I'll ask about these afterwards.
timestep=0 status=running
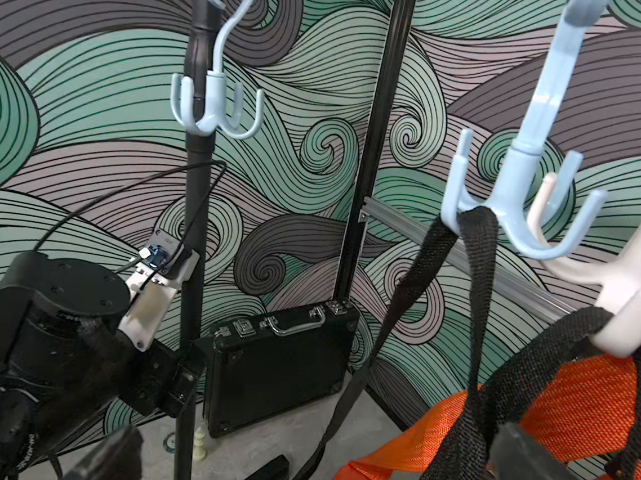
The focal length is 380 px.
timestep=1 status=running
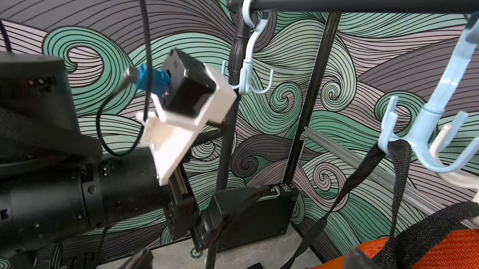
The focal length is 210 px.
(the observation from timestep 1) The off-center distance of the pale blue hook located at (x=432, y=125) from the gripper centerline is 13.7 centimeters right.
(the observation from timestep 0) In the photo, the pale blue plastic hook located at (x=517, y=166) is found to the right of the gripper.
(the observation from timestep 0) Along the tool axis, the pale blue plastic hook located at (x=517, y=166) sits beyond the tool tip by 10.4 centimeters.
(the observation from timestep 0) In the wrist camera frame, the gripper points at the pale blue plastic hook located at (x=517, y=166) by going up.
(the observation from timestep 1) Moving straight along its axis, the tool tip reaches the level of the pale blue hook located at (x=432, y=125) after 7.9 centimeters.
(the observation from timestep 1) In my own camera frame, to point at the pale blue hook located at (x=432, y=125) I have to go up.
